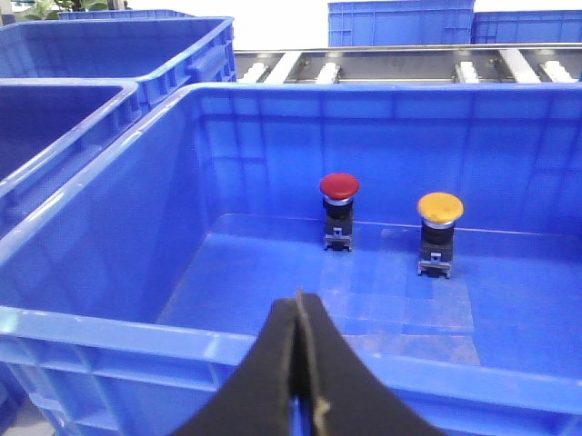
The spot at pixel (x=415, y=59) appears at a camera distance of 912 mm.
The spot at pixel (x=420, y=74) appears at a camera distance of 925 mm.
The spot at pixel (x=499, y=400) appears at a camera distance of 157 mm.
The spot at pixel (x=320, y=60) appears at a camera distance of 930 mm.
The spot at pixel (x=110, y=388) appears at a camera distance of 213 mm.
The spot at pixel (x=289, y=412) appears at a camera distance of 70 mm.
